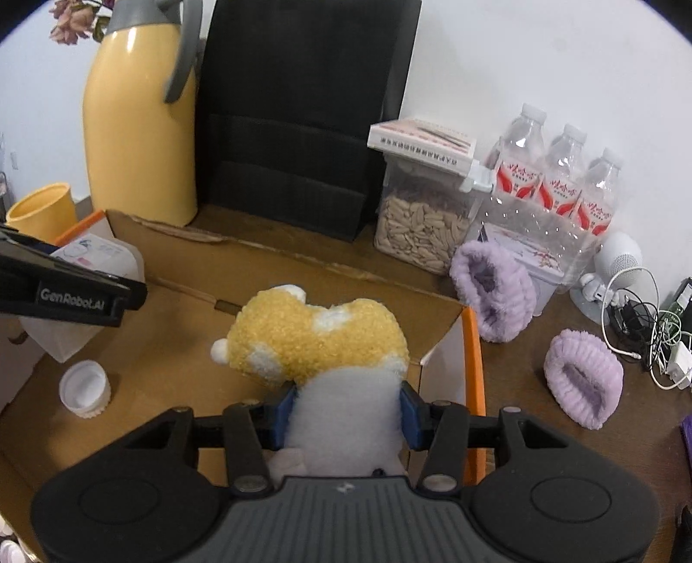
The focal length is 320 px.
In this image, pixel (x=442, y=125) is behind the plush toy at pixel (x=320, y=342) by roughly 22.3 cm.
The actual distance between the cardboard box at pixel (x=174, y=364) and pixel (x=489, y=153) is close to 43.2 cm.
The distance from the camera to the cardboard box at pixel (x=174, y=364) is 21.0 cm.
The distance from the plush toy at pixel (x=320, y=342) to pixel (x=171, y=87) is 28.1 cm.
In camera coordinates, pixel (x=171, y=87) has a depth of 21.3 cm.
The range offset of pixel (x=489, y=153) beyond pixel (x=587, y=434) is 14.0 cm.
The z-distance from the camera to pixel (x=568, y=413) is 23.3 cm.
